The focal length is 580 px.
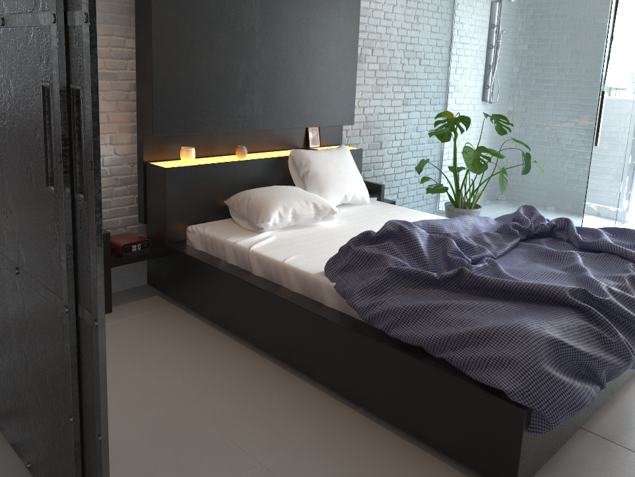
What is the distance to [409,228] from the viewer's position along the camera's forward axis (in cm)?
259

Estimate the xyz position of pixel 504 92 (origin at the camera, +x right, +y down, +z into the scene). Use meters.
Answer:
(1.66, -1.28, 5.04)

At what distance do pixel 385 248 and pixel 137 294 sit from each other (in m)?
1.65

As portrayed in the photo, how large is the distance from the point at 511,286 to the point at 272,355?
1.14m

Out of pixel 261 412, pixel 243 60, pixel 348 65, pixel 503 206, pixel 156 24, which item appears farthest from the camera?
pixel 503 206

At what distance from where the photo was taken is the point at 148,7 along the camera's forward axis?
3.03 meters

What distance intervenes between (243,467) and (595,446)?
131cm

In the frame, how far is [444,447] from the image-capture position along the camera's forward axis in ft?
6.99

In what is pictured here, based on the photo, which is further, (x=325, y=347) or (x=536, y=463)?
(x=325, y=347)

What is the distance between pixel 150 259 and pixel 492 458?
2.06 metres

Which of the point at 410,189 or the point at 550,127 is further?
the point at 410,189

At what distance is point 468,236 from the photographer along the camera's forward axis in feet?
9.74

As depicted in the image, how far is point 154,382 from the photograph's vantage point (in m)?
2.57

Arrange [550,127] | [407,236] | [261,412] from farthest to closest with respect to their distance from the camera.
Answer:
[550,127], [407,236], [261,412]

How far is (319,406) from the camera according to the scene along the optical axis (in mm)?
2449

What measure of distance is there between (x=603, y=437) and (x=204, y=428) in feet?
5.02

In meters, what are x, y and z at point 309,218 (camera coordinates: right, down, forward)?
(-0.04, -0.12, 3.37)

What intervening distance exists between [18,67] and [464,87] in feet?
14.6

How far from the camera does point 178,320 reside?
317cm

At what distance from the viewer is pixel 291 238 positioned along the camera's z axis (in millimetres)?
3177

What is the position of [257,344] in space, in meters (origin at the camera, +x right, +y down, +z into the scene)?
(-0.28, 0.50, 2.83)

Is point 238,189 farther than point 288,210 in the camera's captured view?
Yes

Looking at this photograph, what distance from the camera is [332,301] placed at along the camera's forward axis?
2561 millimetres
